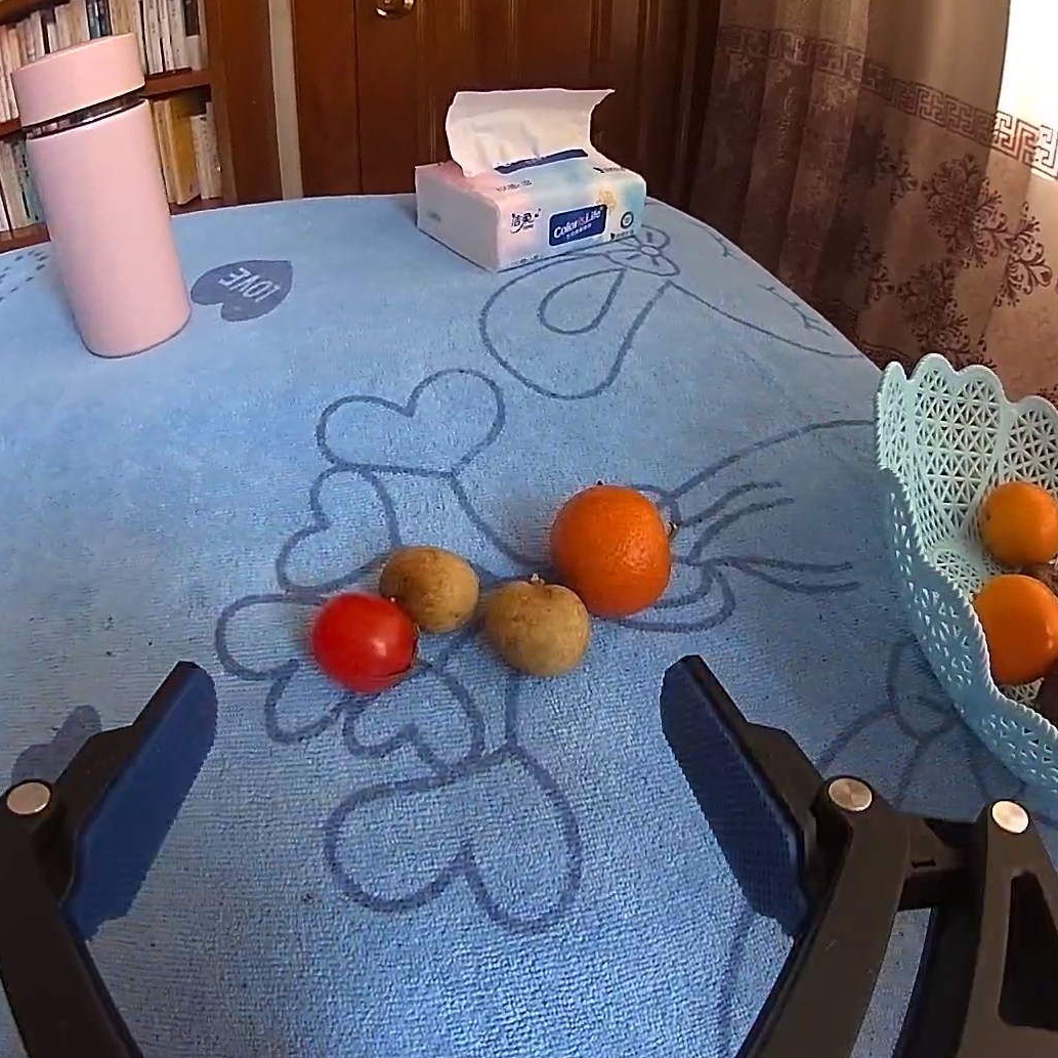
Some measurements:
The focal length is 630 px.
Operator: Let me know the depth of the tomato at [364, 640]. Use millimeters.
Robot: Somewhere near 157 mm.
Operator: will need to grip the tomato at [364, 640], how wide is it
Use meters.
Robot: roughly 0.029 m
